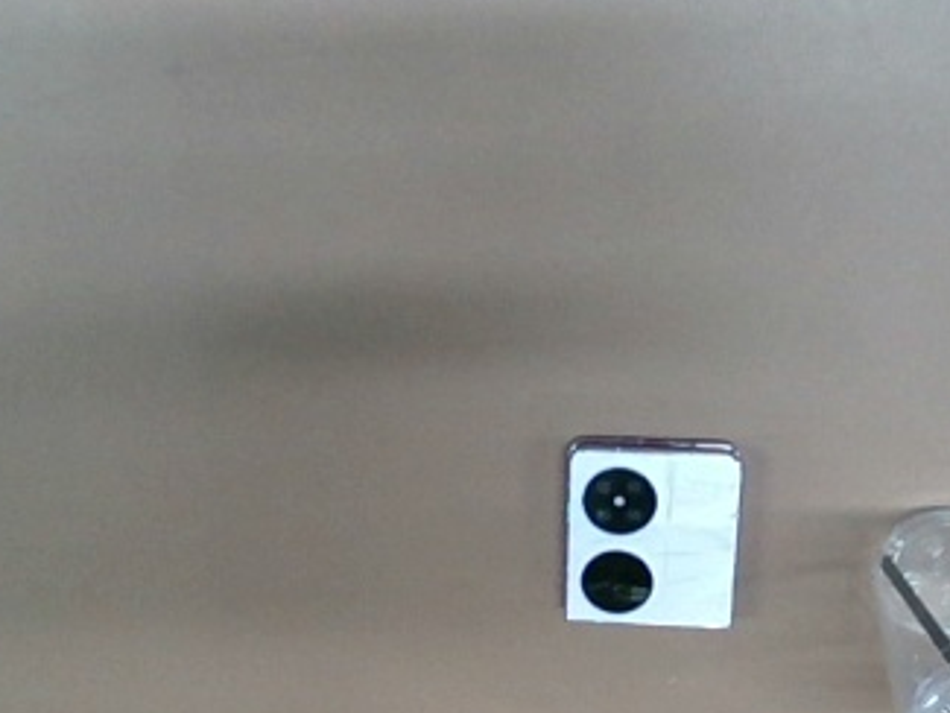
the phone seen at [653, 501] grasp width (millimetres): 75
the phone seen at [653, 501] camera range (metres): 0.490
